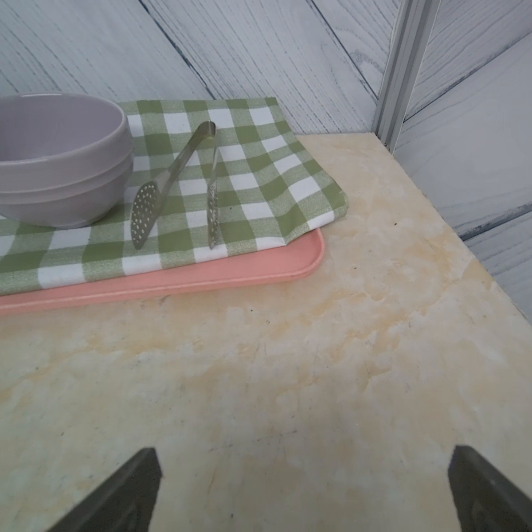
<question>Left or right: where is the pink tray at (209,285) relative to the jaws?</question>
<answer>left</answer>
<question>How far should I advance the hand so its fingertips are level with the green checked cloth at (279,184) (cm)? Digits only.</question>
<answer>22.0</answer>
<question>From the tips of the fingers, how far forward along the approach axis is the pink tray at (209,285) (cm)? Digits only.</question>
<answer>11.8</answer>
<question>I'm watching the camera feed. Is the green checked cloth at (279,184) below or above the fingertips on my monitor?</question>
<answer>above</answer>
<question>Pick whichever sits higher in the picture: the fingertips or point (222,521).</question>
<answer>the fingertips</answer>
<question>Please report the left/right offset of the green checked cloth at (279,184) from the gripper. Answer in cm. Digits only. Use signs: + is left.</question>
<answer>2.9</answer>
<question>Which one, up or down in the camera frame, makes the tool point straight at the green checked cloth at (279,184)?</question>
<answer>up</answer>
